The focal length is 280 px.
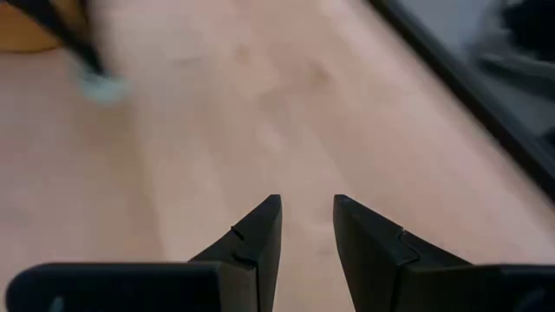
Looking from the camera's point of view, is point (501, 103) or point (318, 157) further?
point (501, 103)

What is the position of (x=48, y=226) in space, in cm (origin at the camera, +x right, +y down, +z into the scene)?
(-15.3, 4.6, 18.5)

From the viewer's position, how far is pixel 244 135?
0.778 feet

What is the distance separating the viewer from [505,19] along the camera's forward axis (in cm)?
162.7

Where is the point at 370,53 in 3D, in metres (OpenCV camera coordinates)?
(0.101, -0.115, 0.307)

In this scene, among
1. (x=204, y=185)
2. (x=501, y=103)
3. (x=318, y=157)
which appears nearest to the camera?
(x=204, y=185)

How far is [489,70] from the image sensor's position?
1.65 metres

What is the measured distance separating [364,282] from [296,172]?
0.15m

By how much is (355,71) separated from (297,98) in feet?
0.24

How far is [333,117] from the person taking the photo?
0.843ft

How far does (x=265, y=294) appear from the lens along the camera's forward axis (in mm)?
70

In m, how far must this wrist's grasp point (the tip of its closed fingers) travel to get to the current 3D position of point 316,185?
0.11

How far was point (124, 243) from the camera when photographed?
0.18m

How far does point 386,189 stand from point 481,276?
0.20 metres

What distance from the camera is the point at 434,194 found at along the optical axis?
0.23 meters

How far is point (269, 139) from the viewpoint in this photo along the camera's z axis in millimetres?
238

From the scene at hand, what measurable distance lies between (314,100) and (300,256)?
0.14m

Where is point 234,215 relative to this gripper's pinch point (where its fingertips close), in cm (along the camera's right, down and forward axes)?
(-4.2, 2.3, 9.3)

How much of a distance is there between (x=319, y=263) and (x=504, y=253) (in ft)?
0.46

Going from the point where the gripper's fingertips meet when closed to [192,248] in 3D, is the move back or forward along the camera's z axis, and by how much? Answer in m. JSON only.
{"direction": "forward", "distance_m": 0.078}

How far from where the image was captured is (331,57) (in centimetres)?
29.8

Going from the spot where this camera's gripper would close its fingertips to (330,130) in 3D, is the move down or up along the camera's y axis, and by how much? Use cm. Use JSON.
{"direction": "up", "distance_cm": 4.3}

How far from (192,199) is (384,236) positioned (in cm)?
16.1

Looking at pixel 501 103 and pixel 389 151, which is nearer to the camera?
pixel 389 151

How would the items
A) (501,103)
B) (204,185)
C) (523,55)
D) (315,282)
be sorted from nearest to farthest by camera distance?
(315,282)
(204,185)
(501,103)
(523,55)

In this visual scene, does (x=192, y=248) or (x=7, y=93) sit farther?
(x=7, y=93)

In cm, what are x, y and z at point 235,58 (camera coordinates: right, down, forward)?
(-4.4, -10.0, 28.3)
